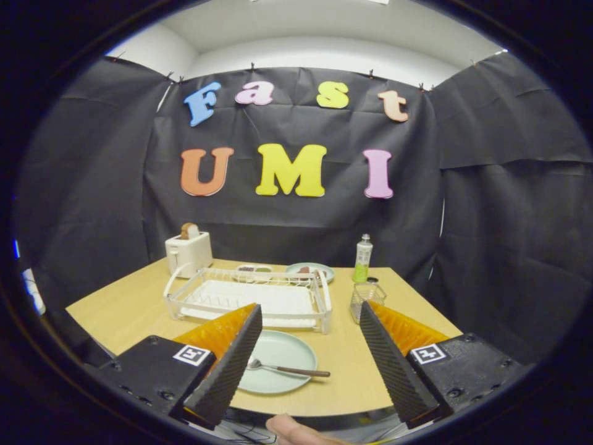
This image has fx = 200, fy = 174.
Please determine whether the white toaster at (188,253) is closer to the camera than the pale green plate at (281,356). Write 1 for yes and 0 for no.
0
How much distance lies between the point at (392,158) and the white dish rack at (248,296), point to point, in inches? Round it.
Around 39in, point to point.
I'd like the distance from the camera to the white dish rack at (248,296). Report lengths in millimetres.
Its depth is about 563mm.
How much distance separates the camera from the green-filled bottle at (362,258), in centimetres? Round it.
It's about 70cm away.
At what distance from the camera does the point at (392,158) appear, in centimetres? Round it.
The camera is 91cm from the point at (392,158).
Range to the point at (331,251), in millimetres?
985mm.
